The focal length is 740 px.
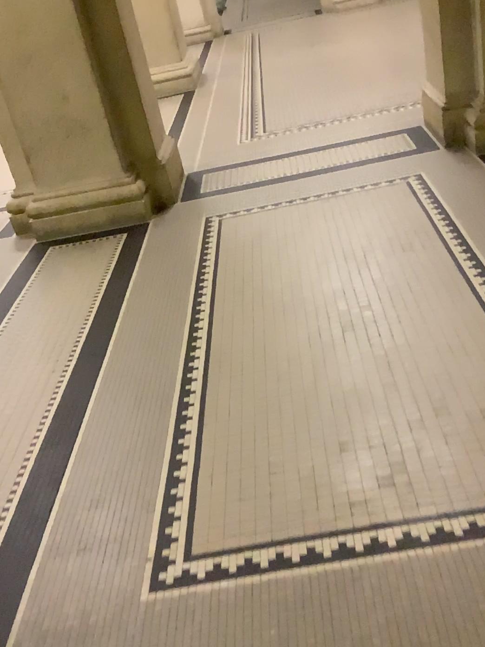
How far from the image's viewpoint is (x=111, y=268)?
3875 mm

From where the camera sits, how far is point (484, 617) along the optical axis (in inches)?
60.8

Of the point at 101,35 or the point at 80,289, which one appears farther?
the point at 101,35

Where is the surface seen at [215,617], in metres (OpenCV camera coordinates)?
(-0.06, 0.68, 1.71)

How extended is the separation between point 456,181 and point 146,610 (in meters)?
2.93

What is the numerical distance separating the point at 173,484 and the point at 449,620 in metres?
0.90

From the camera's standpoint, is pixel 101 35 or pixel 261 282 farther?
pixel 101 35

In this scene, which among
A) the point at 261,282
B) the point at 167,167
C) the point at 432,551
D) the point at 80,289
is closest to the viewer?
the point at 432,551

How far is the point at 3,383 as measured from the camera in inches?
117

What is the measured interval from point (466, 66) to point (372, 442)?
286cm

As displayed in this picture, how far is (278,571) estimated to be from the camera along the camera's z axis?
1788 millimetres

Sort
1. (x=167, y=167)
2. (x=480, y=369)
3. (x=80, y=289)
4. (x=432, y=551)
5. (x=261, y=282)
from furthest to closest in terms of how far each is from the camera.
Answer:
(x=167, y=167) → (x=80, y=289) → (x=261, y=282) → (x=480, y=369) → (x=432, y=551)

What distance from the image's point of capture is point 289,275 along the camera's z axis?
3.28 meters

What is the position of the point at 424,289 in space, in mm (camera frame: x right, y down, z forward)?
(723, -134, 2894)

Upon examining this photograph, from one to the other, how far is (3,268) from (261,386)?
2286 millimetres

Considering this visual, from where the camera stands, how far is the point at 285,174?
15.2 ft

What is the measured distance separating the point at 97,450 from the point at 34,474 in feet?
0.68

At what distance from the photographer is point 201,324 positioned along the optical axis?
9.96 feet

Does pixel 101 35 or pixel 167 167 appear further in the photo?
pixel 167 167

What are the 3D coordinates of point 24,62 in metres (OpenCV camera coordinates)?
(-1.19, -1.42, 4.08)

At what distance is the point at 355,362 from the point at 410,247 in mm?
961

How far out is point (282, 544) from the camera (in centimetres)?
186

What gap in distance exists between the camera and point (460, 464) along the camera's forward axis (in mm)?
1982
